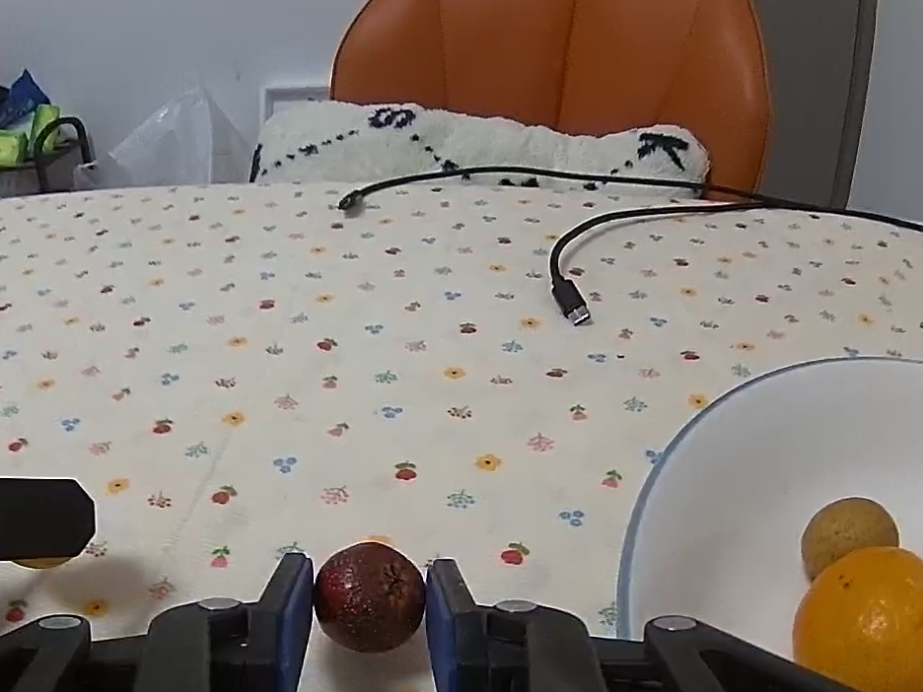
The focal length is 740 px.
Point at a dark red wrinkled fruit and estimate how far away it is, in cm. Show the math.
Position in the image: (366, 588)
Opposite edges: (368, 542), (368, 652)
Span in the image = 652 − 542 = 110 px
Physical span ≈ 2.1 cm
Depth = focal length × physical span ÷ span in the image = 740 × 2.1 ÷ 110 = 14.1 cm
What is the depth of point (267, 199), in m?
0.43
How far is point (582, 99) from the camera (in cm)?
72.7
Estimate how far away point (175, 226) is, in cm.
40.5
